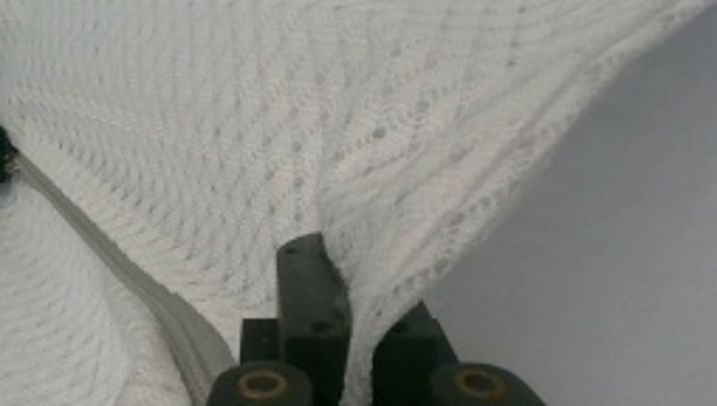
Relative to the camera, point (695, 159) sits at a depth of 121 millimeters.
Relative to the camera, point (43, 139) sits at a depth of 206 millimeters.
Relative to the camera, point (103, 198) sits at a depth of 184 millimeters.
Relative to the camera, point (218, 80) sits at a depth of 168 millimeters.
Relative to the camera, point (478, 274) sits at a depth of 132 millimeters.
